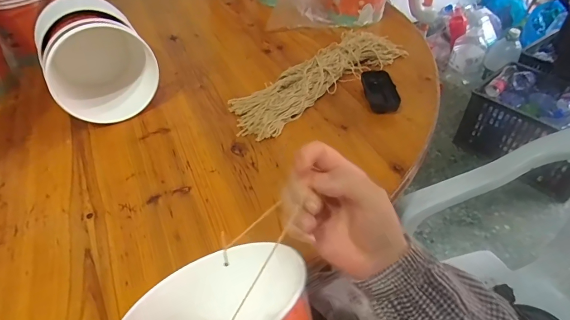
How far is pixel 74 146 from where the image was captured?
59.6cm

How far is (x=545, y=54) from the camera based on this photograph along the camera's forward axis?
1.58m

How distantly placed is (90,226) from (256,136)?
271mm

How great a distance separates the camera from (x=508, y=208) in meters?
1.42

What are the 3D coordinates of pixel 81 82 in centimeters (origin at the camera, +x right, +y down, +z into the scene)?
(-38.4, -14.5, 67.9)

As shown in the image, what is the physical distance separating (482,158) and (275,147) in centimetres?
133.9

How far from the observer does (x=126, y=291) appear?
1.361 ft

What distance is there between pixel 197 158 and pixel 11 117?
1.272 ft

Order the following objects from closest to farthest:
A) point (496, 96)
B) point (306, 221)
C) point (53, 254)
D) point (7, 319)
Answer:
point (306, 221) → point (7, 319) → point (53, 254) → point (496, 96)

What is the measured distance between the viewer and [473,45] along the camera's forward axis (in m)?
1.79

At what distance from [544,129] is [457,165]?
0.35m

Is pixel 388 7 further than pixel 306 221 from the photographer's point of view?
Yes

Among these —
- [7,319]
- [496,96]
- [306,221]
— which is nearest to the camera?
[306,221]

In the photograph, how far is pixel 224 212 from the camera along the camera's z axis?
1.599 feet

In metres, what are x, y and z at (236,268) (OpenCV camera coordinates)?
(-0.052, 0.116, 0.386)

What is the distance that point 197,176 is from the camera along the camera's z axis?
1.755 feet

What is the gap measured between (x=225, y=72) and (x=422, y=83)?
0.39m

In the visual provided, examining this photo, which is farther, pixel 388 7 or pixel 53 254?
pixel 388 7

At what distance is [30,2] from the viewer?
2.390 feet

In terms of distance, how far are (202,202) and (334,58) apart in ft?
1.27

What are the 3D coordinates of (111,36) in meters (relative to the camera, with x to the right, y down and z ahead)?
(-0.326, -0.232, 0.677)

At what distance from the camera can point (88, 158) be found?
0.58 m

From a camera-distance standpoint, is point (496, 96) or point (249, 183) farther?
point (496, 96)
